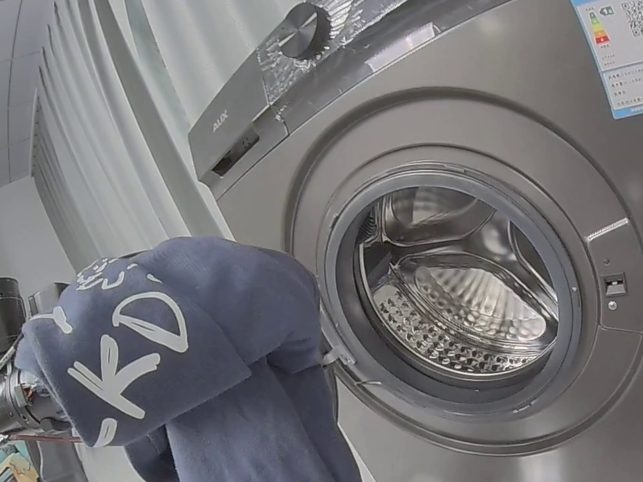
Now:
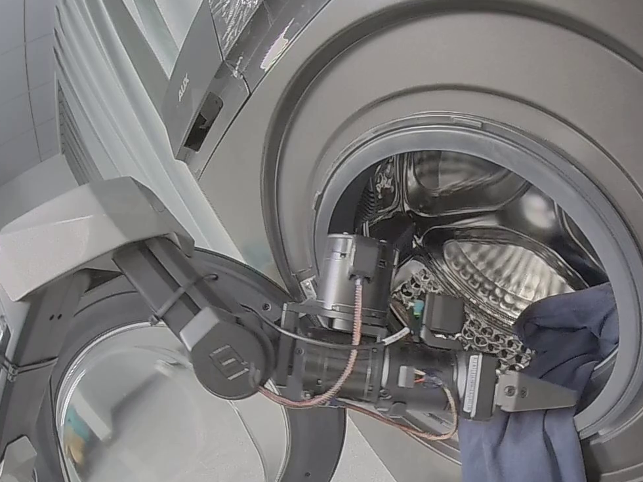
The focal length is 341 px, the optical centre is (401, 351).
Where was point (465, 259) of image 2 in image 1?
[433, 283]
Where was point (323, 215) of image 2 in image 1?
[337, 232]
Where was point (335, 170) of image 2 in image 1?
[352, 197]
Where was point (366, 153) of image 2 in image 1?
[380, 186]
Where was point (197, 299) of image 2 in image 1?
moved
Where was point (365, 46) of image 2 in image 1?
[386, 112]
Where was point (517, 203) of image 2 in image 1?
[478, 233]
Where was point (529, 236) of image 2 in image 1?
[488, 259]
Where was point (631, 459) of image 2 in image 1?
[578, 413]
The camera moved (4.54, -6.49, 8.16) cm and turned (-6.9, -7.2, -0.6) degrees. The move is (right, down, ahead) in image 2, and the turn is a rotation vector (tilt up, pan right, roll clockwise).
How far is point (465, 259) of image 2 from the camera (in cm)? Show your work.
In image 1: (433, 283)
Lens distortion: small
Without the rotation = (433, 283) rotated by (6.9, 7.2, 0.6) degrees = (480, 238)
Disparity in y = 238 - 259 = -21 px
Pixels from centre = 238 - 351 = -113 px
Depth = (focal length * move down - pixels from centre * move ahead) / disparity = (341 * (-6.49) - (-113) * 8.16) / (-21) = (-2213.09 - (-922.08)) / (-21) = -1291.01 / (-21) = 61.5 cm
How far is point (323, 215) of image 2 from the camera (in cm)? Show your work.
In image 1: (337, 232)
Lens distortion: too large to triangulate
Depth by eye ~ 29.7 cm
